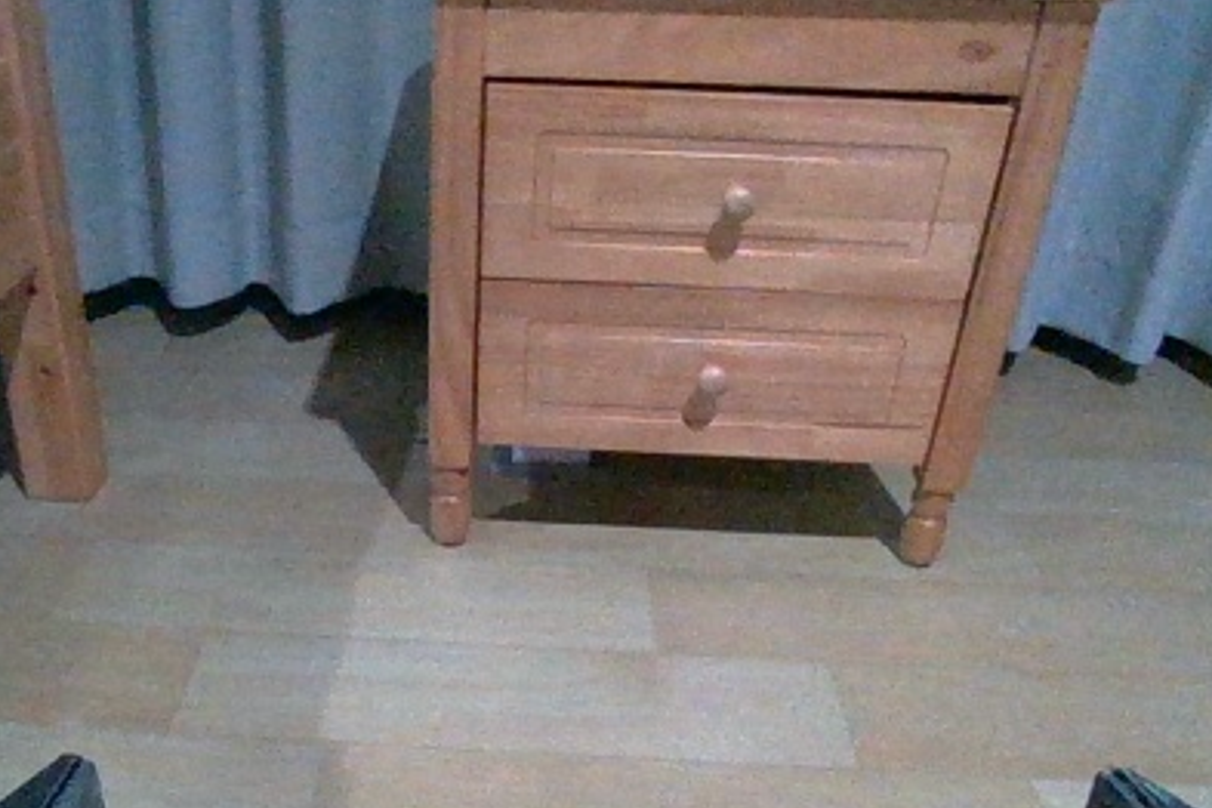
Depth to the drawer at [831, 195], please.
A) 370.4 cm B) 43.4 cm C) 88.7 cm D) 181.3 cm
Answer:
C) 88.7 cm
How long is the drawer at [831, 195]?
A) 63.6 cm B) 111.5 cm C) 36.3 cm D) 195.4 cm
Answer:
C) 36.3 cm
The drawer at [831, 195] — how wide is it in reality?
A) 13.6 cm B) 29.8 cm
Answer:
A) 13.6 cm
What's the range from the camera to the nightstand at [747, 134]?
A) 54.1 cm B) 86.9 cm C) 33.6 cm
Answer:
B) 86.9 cm
